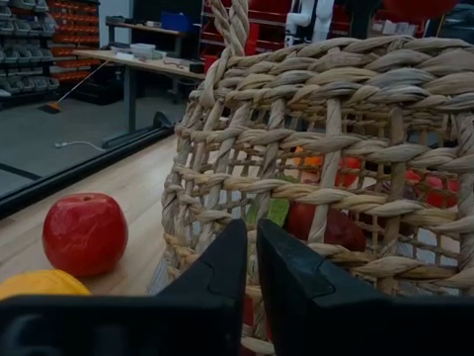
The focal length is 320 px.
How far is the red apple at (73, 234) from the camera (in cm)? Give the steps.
Actual size ≈ 7.7 cm
Endpoints: (42, 234), (126, 234)
Apparent size = 126 - 42 = 84 px
Depth = focal length × actual size / apparent size = 320 × 7.7 / 84 = 29.3 cm
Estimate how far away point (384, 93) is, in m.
0.11
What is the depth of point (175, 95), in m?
3.93
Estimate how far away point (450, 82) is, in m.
0.11
